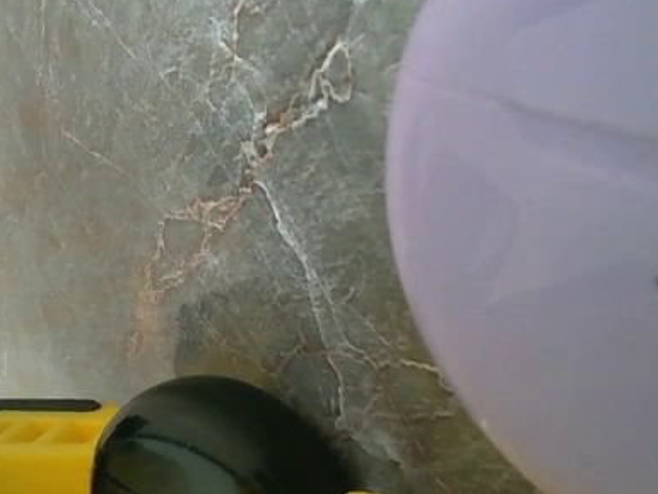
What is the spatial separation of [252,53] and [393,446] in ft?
0.19

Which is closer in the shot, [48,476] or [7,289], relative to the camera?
[48,476]

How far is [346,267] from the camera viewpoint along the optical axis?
8.8 cm

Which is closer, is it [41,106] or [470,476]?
[470,476]

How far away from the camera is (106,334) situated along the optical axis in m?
0.17

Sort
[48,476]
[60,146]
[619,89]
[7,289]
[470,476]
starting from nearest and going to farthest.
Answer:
[619,89] → [470,476] → [48,476] → [60,146] → [7,289]

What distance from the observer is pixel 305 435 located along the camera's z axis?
10.1 cm

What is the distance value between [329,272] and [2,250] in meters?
0.17

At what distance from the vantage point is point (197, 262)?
0.12 metres

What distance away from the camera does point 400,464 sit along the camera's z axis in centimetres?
9.3

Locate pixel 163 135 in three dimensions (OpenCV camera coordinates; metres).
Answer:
(-0.028, -0.019, 0.114)

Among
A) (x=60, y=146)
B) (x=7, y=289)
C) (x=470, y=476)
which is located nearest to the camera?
(x=470, y=476)

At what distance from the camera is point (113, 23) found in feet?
0.37

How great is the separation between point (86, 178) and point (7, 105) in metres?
0.04

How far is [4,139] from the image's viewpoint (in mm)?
180

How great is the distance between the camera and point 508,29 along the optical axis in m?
0.04

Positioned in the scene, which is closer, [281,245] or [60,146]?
[281,245]

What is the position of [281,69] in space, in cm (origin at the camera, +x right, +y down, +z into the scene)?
(-0.6, -2.2, 8.5)

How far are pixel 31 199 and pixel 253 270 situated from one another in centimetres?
10.2

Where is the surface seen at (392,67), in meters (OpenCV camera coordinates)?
(0.007, -0.019, 0.072)

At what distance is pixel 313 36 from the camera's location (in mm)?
79

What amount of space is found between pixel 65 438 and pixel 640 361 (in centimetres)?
13.0

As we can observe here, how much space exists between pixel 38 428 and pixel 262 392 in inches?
2.64
